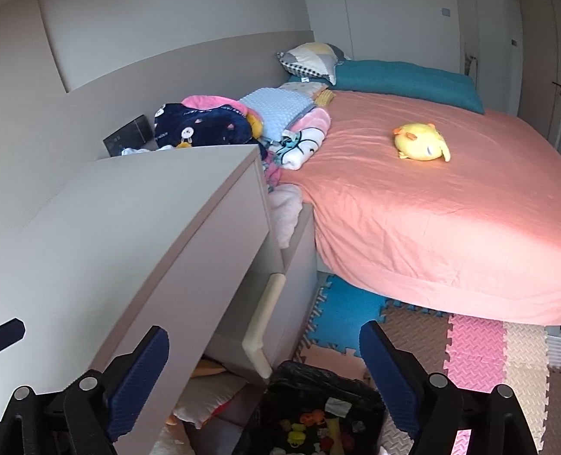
Comparing the point at [300, 243] and the point at [188, 174], the more distant object is the point at [300, 243].
The straight-line distance between the point at [300, 243] and the point at [266, 319] is 0.257 meters.
The distance of the point at [407, 168] from the point at [385, 353] is about 0.870 meters.
Relative to the camera, the point at [407, 168] sits at a depth of 0.820 meters.
Between the point at [300, 409] and the point at [385, 353], the one more in the foreground is the point at [385, 353].
The point at [364, 438] appears at a camera distance of 0.564 meters.
The 3D distance between the point at [300, 409] and the point at [364, 438] comes to 0.228 meters.
In camera coordinates, the point at [266, 319] has a depth of 0.538 meters.
